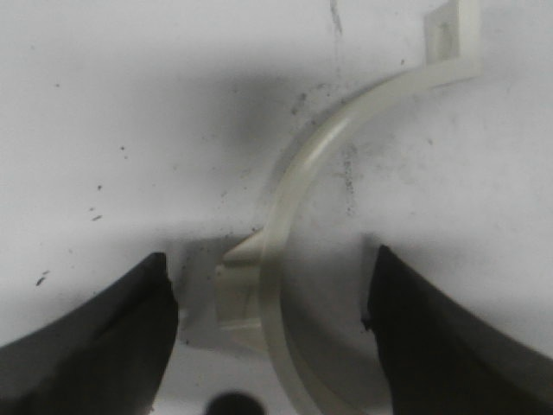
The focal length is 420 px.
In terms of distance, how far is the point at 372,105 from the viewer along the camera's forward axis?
12.7 centimetres

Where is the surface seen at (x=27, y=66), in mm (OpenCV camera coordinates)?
(-73, -36, 124)

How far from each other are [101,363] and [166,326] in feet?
0.110

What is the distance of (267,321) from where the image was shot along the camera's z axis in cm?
11.6

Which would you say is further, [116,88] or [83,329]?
[116,88]

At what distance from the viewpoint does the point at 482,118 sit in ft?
0.428

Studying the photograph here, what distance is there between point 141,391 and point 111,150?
0.068 metres

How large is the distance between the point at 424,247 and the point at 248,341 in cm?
6.1

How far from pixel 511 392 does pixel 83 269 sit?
11.6 cm

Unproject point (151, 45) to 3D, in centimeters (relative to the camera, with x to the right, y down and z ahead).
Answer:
(-3.7, -4.2, 12.5)

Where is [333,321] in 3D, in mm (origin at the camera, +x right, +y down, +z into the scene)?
(18, 42, 135)

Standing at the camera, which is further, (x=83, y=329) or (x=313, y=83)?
(x=313, y=83)

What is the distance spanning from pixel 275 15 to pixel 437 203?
75mm

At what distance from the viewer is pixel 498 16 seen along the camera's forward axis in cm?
12.8

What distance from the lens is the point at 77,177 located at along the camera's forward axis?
0.419ft

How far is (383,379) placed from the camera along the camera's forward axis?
136 millimetres

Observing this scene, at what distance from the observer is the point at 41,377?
2.43 inches

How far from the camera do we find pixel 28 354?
6.8cm

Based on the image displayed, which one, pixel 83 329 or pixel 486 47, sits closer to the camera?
pixel 83 329

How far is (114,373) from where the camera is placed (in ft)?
0.269

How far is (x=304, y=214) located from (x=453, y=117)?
54 millimetres
